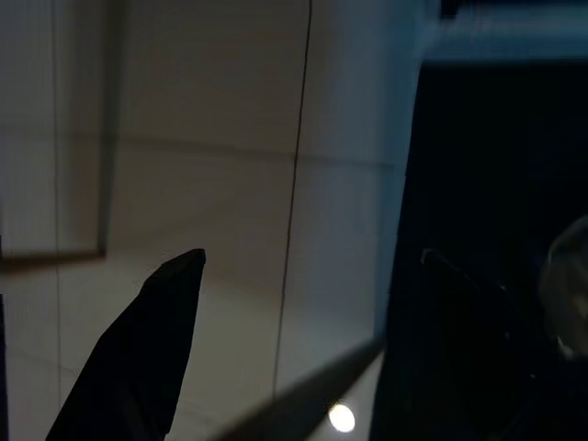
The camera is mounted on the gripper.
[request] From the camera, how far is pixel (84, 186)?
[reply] 35 inches.
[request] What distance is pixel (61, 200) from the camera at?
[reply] 36 inches.
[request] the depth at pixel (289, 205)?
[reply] 29 inches.
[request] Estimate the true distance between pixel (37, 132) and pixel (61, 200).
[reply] 7 inches.
